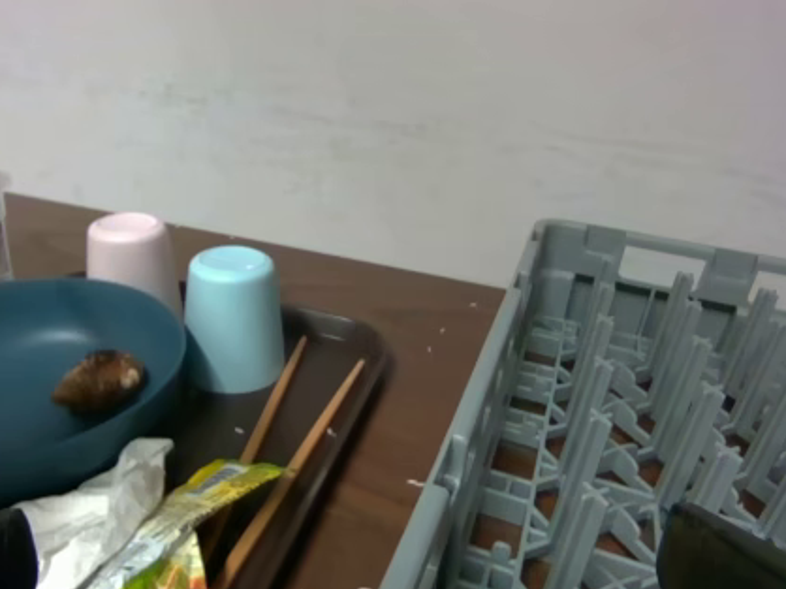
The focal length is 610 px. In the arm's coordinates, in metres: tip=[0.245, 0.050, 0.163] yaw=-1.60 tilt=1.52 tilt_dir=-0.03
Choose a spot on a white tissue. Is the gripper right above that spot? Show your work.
White tissue: pixel (85, 520)
Where the gripper would land: below the picture
Gap right in the picture ≈ -0.112 m
Gap up in the picture ≈ 0.130 m
Picture right, in the arm's axes = (cos(yaw), sin(yaw)) = (cos(-1.60), sin(-1.60)) = (-0.029, -1.000)
Picture up, in the arm's axes = (-sin(yaw), cos(yaw)) = (1.000, -0.029)
Move = gap right · picture right + gap up · picture up = -0.112 · (-0.029, -1.000) + 0.130 · (1.000, -0.029) = (0.133, 0.108) m
New position = tip + move = (0.245, 0.050) + (0.133, 0.108) = (0.378, 0.158) m
Length of the move = √(0.133² + 0.108²) = 0.171 m
Lined up (within 0.02 m)? 0.171 ≥ 0.02, so no
